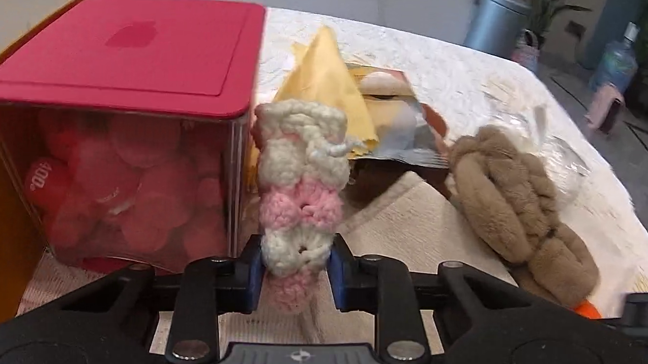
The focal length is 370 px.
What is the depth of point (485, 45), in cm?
144.7
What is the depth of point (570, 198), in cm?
22.9
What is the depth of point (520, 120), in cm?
25.8
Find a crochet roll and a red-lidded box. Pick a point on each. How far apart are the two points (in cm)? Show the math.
Crochet roll: at (301, 182), depth ≈ 13.0 cm
Red-lidded box: at (126, 64), depth ≈ 13.1 cm
Offset in the image plane ≈ 8.3 cm
Depth offset = 13.1 − 13.0 = 0.1 cm
Total distance = √(offset in the image plane² + depth offset²) = √(8.3² + 0.1²) = 8.3 cm
